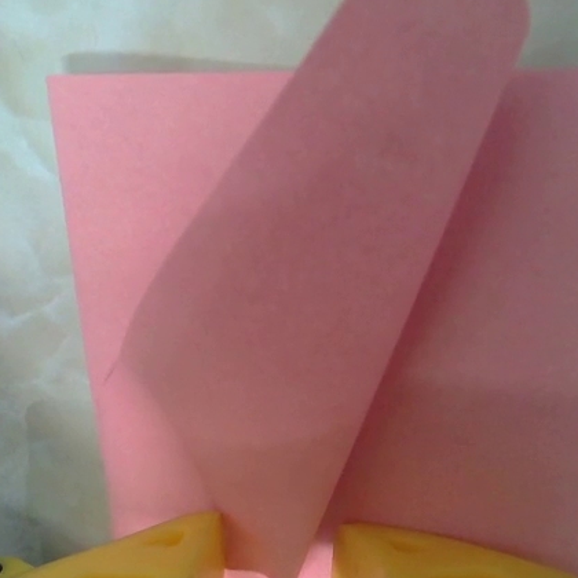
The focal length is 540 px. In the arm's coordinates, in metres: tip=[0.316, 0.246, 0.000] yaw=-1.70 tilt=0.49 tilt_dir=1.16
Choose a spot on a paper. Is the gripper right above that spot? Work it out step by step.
Paper: pixel (544, 405)
Going straight down, the gripper lands at: (293, 536)
Offset right in the image ≈ 0.035 m
Offset up in the image ≈ 0.035 m
Image right, in the arm's axes = (cos(yaw), sin(yaw)) = (cos(-1.70), sin(-1.70)) = (-0.129, -0.992)
Image up, in the arm's axes = (-sin(yaw), cos(yaw)) = (0.992, -0.129)
Move = offset right × image right + offset up × image up = 0.035 × (-0.129, -0.992) + 0.035 × (0.992, -0.129) = (0.030, -0.039) m
Target = tip + move = (0.316, 0.246) + (0.030, -0.039) = (0.346, 0.207) m
Distance to move = √(0.030² + (-0.039)²) = 0.049 m
Lined up (within 0.02 m)? 0.049 ≥ 0.02, so no
